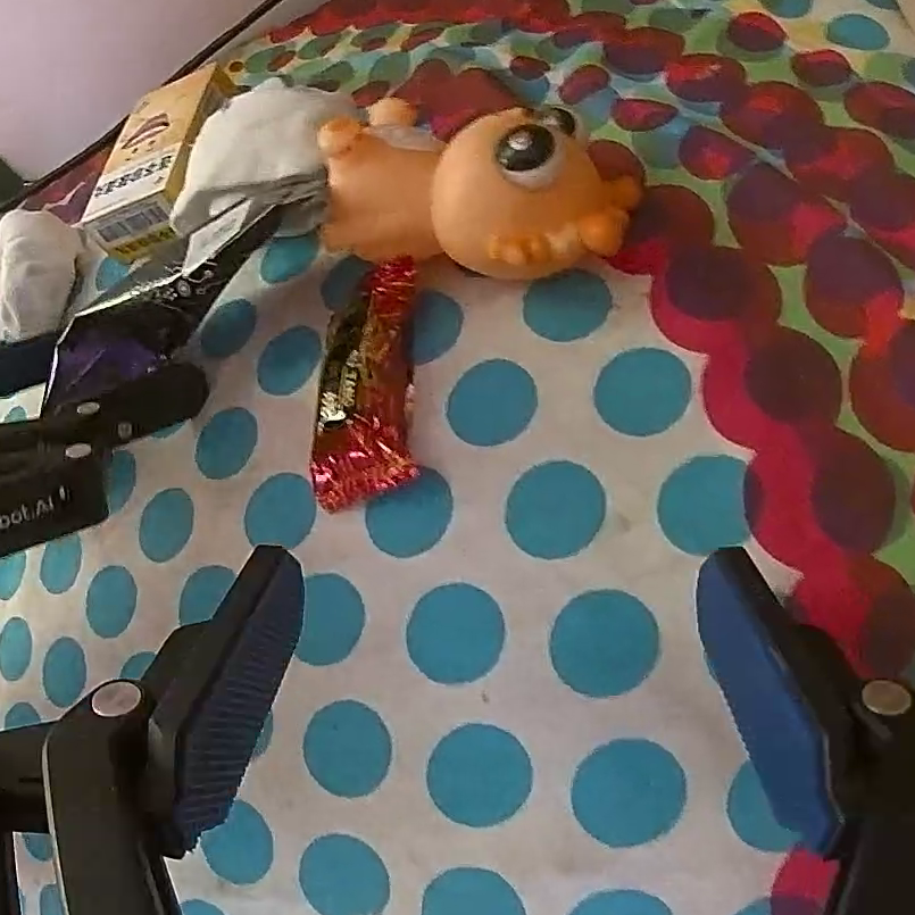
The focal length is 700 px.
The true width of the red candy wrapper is 2.4 cm.
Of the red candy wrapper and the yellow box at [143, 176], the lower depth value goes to the red candy wrapper.
